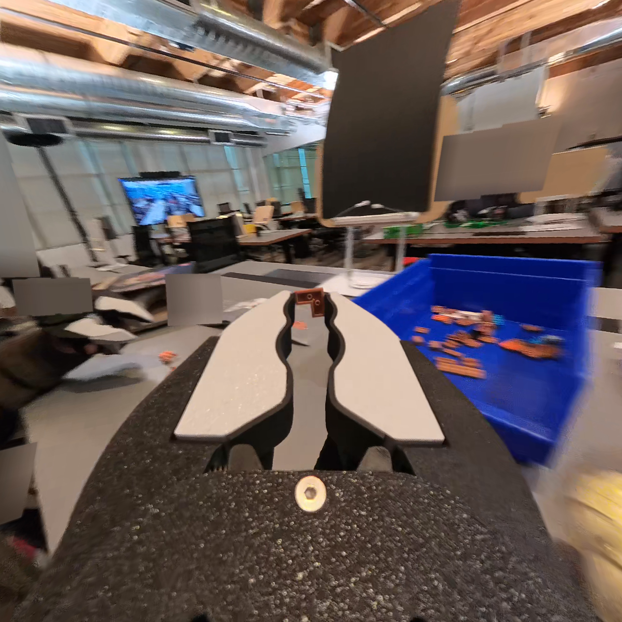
Pixel [383, 46] is less than 1.3 m from camera, true?
A) No
B) Yes
B
What is the depth value of pixel [245, 236]?
A) 3.05 m
B) 4.57 m
C) 2.03 m
D) 1.36 m
A
Is pixel [310, 74] more than 2 m from where the picture was taken?
A) No
B) Yes
B
Guess how far pixel [433, 225] is from the lens.
A) 2.97 m
B) 2.03 m
B
How far is pixel [457, 45] from where the picture was taken?
A) 4.90 m
B) 8.49 m
A
how far past pixel [306, 392] is pixel [36, 75], depth-wise
A) 1.39 m
B) 5.95 m
C) 12.30 m
D) 2.88 m
D
